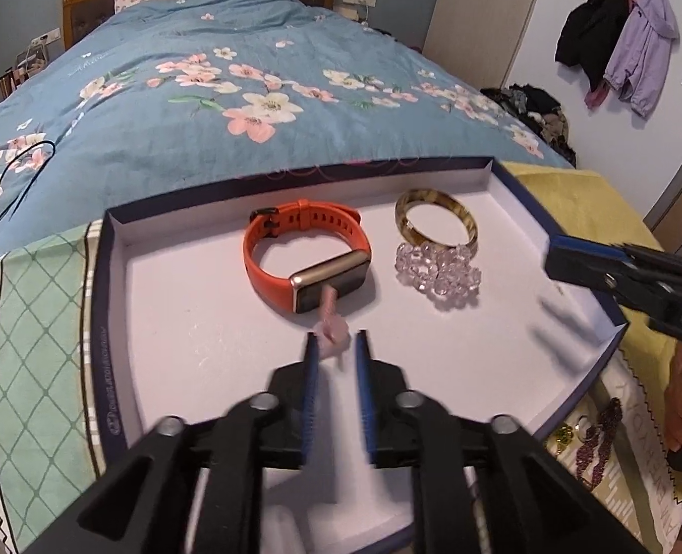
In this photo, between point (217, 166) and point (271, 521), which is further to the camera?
point (217, 166)

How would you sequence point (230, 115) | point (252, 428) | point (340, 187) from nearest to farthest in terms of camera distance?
point (252, 428)
point (340, 187)
point (230, 115)

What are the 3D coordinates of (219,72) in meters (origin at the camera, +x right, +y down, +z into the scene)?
(-0.236, -0.393, 0.473)

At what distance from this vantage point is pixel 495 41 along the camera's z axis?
4.548ft

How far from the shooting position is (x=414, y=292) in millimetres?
174

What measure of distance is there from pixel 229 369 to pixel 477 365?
0.127 metres

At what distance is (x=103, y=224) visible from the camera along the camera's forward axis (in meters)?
0.126

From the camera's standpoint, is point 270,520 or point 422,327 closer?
point 270,520

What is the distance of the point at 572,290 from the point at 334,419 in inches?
8.15

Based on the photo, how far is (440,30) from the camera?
1.762 m

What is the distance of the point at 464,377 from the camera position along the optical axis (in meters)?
0.148

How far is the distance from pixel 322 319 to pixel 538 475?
11.3 centimetres

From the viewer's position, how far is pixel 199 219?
0.164m

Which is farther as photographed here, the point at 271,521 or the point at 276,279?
the point at 276,279

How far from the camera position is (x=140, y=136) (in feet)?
0.981

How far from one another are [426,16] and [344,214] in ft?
8.827

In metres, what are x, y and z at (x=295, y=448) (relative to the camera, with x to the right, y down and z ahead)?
(-0.011, 0.043, 0.069)

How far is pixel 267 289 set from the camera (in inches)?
5.66

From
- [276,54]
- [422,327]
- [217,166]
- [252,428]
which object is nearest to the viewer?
[252,428]

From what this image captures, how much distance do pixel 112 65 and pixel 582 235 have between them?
37.01 inches

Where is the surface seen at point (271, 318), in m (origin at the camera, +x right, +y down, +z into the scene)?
(-0.034, 0.020, 0.150)

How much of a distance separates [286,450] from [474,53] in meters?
2.377

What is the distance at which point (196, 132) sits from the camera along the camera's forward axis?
0.322 m
